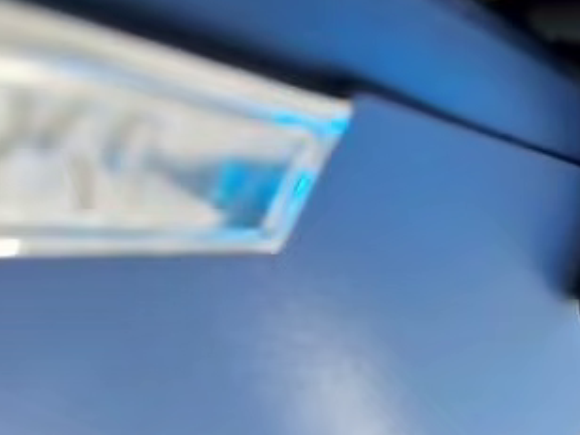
Query: In terms of distance to the camera, which is greater: point 507,98 or point 535,338?
Result: point 535,338
Query: Q: distance between point 375,202 and point 379,189? I need it in centimeters. Digits only.
Result: 0.2
Query: Between point 315,230 and point 579,91, what's the distance? I need it in centimeters. Digits only.
Result: 4.7
Query: what depth is point 409,166 at
I need it in centimeters. Digits only.
Result: 7.2
Query: Camera distance of point 315,230? I need it in centimeters. Digits only.
Result: 6.8
Query: Distance, point 507,98 to point 535,338? I need it in centimeters. Digits only.
Result: 5.6
Query: So how far away from us is point 375,202 in this picture? I need it in centimeters. Digits only.
Result: 7.1
